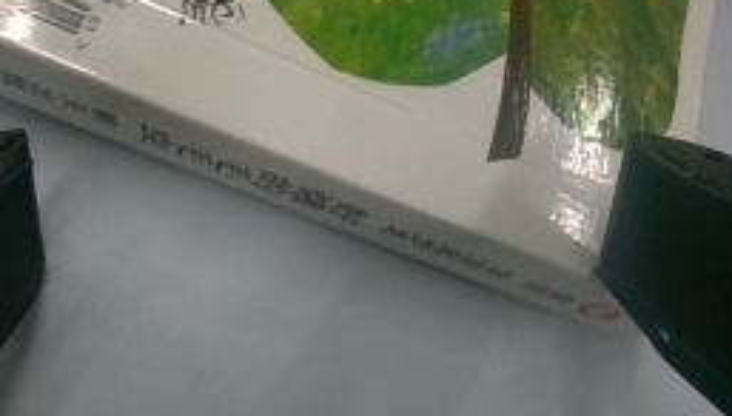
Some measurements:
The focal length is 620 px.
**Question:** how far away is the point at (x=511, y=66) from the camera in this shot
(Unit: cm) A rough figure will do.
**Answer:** approximately 10 cm

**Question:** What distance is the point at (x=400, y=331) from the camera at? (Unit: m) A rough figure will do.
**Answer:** approximately 0.11 m

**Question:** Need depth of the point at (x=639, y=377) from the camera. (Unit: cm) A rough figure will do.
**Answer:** approximately 12 cm

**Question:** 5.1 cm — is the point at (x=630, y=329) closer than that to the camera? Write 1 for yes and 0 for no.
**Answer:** 0

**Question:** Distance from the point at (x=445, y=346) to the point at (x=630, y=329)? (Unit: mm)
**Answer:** approximately 35 mm

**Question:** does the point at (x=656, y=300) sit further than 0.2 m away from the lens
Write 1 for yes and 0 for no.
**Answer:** 0

